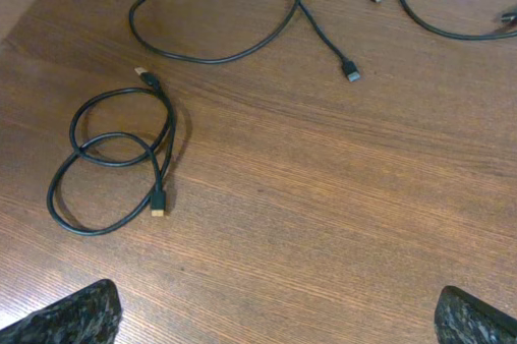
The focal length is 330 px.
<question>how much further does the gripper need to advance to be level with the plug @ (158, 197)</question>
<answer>233 millimetres</answer>
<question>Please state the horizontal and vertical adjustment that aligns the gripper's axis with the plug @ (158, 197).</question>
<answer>left by 133 millimetres, then down by 94 millimetres</answer>
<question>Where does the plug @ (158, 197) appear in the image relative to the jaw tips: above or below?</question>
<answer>above</answer>
